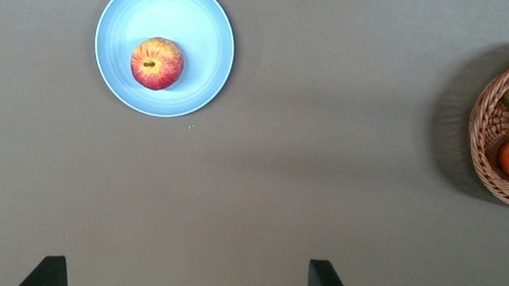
Question: The apple at 158,56 — how wide is it in reality? Tell me briefly.
Answer: Approximately 70 mm.

Question: depth from camera for the blue plate at 170,7
Tell me briefly.
Answer: Roughly 588 mm from the viewpoint.

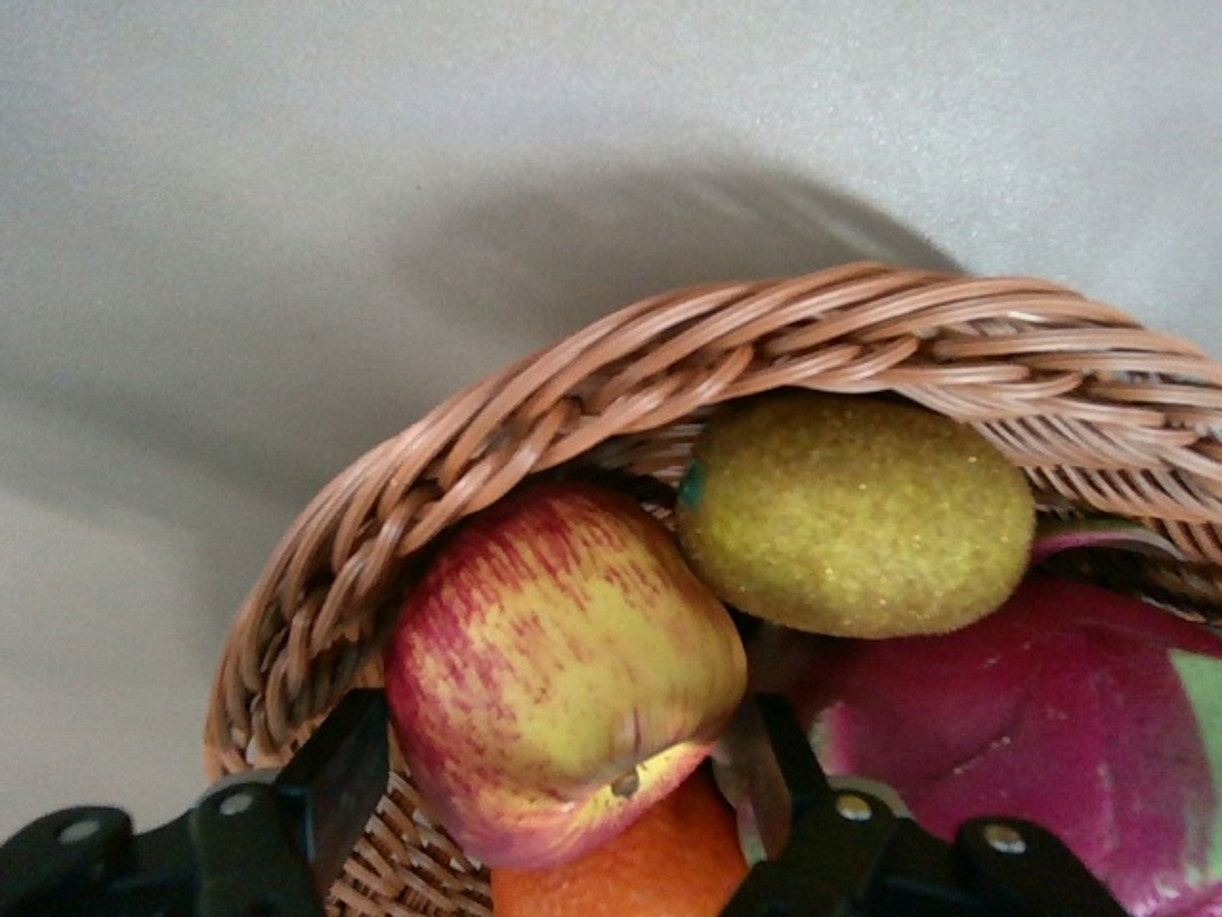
Question: depth from camera for the apple at 566,667
Tell me briefly.
Answer: Roughly 121 mm from the viewpoint.

